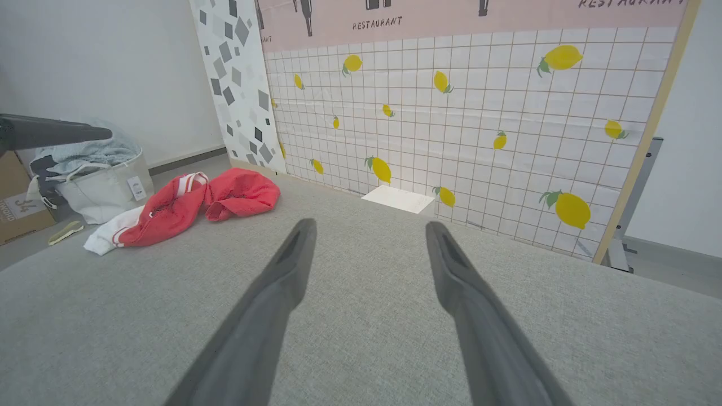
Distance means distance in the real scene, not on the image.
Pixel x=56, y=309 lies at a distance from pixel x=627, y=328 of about 0.55 metres.
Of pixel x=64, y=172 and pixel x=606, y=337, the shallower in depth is pixel x=606, y=337.
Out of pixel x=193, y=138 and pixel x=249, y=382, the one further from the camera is pixel x=193, y=138.
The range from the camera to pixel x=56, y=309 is 0.28 metres.
